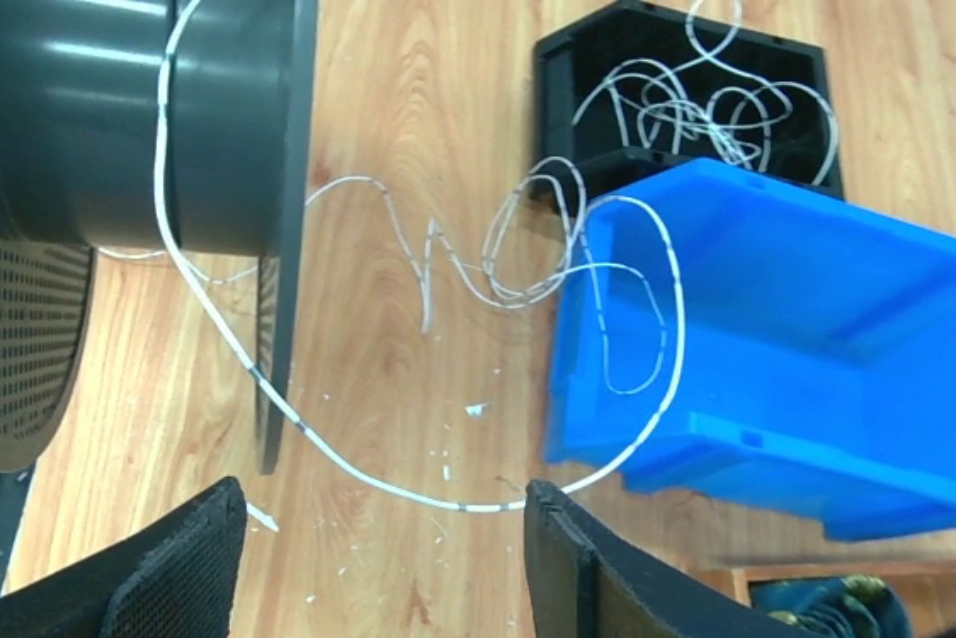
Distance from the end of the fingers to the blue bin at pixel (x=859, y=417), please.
~445 millimetres
